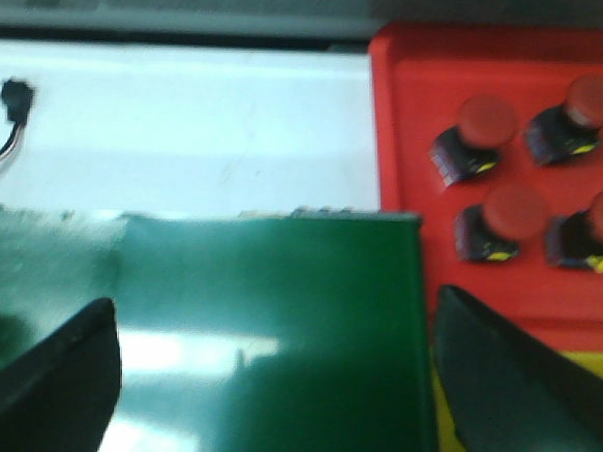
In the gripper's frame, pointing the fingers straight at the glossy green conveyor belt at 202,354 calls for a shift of 4.2 cm left and 11.4 cm down.
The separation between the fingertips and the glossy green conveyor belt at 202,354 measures 18.3 cm.
